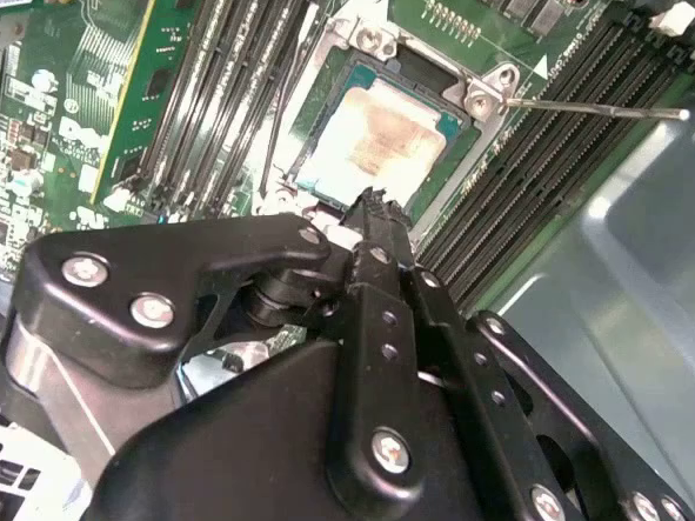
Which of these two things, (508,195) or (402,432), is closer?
(402,432)

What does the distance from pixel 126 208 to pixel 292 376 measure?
158 millimetres

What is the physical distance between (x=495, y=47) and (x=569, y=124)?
42 millimetres

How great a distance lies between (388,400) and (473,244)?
0.147 m

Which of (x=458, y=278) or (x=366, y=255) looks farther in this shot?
(x=458, y=278)

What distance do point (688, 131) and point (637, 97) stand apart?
23 mm

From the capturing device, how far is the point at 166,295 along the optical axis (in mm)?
73

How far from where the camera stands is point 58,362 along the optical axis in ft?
0.212

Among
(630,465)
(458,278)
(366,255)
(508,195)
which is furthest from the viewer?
(458,278)

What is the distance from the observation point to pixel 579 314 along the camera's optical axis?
7.11 inches

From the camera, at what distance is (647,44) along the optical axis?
0.158 m

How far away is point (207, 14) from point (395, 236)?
0.098 meters

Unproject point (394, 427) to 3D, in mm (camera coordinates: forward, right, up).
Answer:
(67, 7, -24)

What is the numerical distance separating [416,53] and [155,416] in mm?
146

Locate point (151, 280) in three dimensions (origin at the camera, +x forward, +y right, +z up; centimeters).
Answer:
(7.4, -3.1, -0.3)

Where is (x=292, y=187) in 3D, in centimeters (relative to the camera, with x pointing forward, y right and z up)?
(18.8, -2.2, 3.0)

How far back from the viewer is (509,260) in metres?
0.213

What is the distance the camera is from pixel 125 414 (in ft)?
0.207

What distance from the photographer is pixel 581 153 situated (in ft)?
0.603

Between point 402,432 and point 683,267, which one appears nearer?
point 402,432

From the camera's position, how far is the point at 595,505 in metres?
0.086

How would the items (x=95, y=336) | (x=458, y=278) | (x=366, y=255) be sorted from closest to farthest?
(x=95, y=336), (x=366, y=255), (x=458, y=278)

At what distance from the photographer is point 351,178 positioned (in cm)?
18.3
